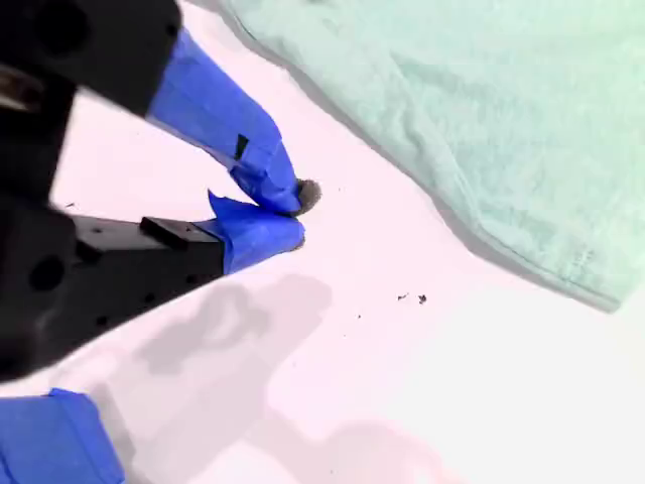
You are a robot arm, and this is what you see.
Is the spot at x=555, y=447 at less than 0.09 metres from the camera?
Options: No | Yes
No
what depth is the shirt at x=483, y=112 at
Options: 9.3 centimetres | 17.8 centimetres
17.8 centimetres
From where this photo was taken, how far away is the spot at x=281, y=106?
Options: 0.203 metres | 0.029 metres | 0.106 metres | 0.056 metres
0.203 metres
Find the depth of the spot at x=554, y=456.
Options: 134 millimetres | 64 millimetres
134 millimetres
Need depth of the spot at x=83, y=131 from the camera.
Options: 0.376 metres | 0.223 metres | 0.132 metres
0.223 metres
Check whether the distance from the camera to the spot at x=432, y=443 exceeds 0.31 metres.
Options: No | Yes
No
